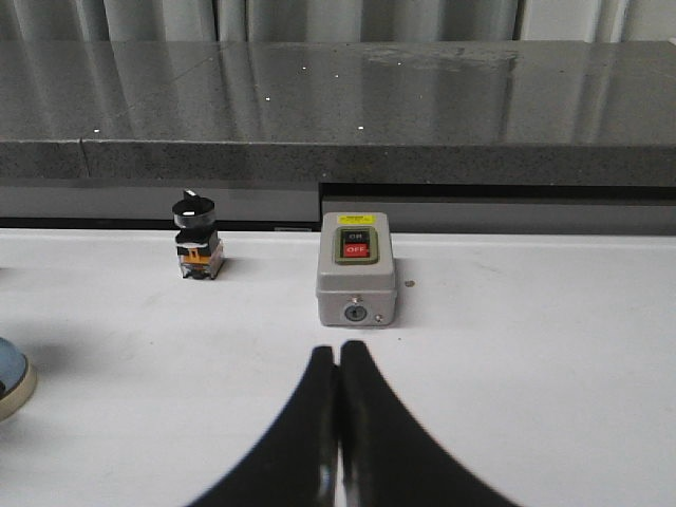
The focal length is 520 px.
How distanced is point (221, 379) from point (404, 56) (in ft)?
2.21

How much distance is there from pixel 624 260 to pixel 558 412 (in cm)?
21.6

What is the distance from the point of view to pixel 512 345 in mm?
374

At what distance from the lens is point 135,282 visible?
1.480 ft

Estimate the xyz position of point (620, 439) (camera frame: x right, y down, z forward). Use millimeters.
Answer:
(164, 114, 302)

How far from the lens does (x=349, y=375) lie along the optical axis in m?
0.10

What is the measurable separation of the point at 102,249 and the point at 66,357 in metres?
0.15

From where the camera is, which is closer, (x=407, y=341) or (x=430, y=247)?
(x=407, y=341)

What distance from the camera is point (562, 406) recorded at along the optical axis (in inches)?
12.78

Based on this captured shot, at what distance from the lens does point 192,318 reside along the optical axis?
407mm

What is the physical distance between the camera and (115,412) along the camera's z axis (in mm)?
326

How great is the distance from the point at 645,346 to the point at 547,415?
11.1 cm

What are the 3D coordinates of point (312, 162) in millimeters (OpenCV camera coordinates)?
(-21, -74, 484)

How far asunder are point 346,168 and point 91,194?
263 millimetres

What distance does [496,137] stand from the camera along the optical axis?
0.48 metres

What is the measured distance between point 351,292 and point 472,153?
0.19 meters

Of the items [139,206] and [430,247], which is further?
[139,206]

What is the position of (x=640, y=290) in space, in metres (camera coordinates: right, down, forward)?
(0.252, 0.041, 0.432)

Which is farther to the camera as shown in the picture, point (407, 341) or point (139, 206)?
point (139, 206)

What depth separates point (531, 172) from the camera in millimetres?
474

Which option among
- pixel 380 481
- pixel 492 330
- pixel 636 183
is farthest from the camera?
pixel 636 183

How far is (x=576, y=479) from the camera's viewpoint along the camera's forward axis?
11.03 inches

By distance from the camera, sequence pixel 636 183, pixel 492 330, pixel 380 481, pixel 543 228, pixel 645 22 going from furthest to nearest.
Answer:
1. pixel 645 22
2. pixel 543 228
3. pixel 636 183
4. pixel 492 330
5. pixel 380 481
